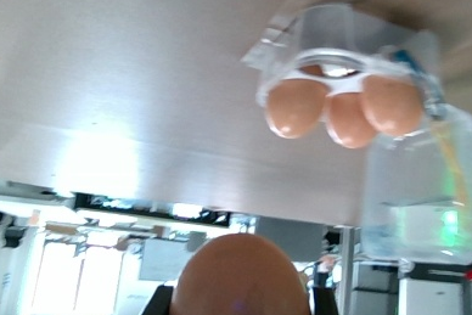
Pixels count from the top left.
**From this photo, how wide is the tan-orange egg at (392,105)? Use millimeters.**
approx. 36 millimeters

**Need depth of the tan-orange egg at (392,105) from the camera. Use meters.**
approx. 0.281 meters

